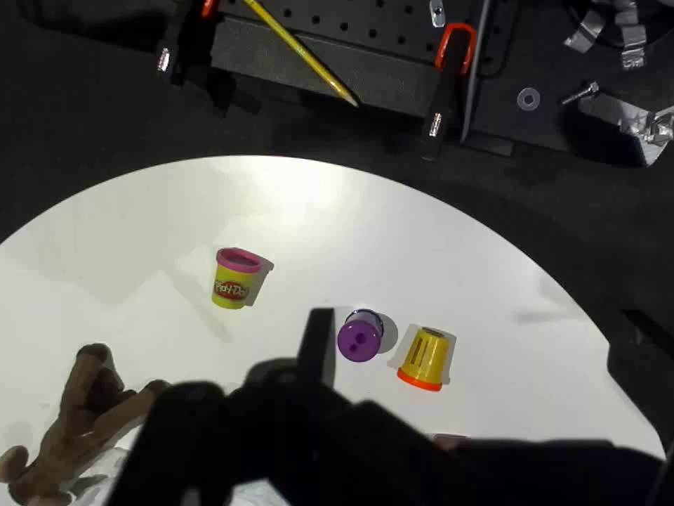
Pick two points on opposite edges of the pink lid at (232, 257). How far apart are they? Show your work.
Actual size ≈ 5.1 cm
Edge pixels: (217, 254), (261, 265)
Size in the image = √((261 - 217)² + (265 - 254)²) = 45 px
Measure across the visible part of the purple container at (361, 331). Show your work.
Actual size ≈ 4.3 cm
Edge pixels: (342, 326), (380, 345)
Size in the image = √((380 - 342)² + (345 - 326)²) = 42 px
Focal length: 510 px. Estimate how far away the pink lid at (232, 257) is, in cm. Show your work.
Depth = focal length × actual size / size in the image = 510 × 5.1 / 45 = 57.8 cm
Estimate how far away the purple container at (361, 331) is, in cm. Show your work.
Depth = focal length × actual size / size in the image = 510 × 4.3 / 42 = 52.2 cm
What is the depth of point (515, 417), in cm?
58.8
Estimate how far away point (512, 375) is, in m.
0.581
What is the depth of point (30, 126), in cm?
143.4
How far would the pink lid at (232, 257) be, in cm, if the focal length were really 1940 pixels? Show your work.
Depth = focal length × actual size / size in the image = 1940 × 5.1 / 45 = 219.9 cm
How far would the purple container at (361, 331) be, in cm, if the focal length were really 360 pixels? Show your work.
Depth = focal length × actual size / size in the image = 360 × 4.3 / 42 = 36.9 cm
